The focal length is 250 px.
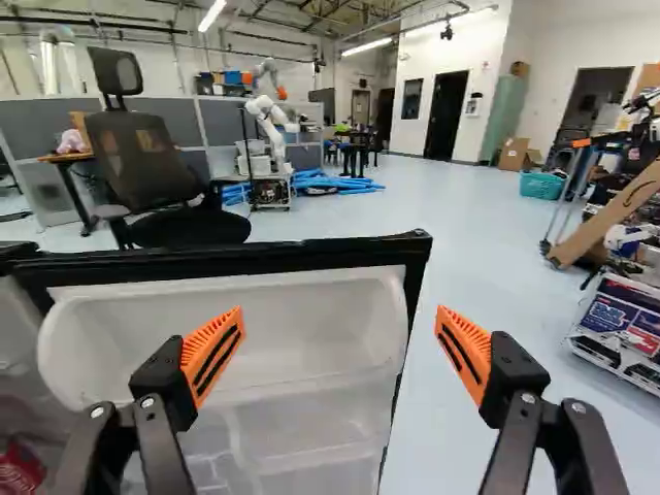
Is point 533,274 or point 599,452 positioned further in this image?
point 533,274

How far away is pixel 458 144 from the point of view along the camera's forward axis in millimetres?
6147

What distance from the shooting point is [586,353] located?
1056mm

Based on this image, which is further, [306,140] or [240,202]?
[306,140]

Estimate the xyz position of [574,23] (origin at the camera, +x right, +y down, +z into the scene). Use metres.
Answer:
(4.373, -4.352, 4.276)

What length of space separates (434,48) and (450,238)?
6.229 metres

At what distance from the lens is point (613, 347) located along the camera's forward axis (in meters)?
0.981

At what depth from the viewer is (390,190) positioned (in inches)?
148.94

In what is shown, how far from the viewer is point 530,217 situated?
2817mm

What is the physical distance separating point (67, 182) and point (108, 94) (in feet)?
5.589

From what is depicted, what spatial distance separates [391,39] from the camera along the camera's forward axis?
21.391 feet

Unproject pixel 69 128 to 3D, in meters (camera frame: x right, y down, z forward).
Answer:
(-2.482, -1.185, 2.173)

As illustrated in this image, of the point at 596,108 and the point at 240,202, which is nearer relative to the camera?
the point at 240,202

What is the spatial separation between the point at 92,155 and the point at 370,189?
309.4 centimetres

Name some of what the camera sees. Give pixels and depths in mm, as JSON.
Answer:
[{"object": "printed box", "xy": [619, 330], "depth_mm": 954}, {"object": "teal basket", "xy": [540, 183], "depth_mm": 3417}]

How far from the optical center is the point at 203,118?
114.92 inches

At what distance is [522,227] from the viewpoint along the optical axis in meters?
2.542

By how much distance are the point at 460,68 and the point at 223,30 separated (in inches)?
227.71
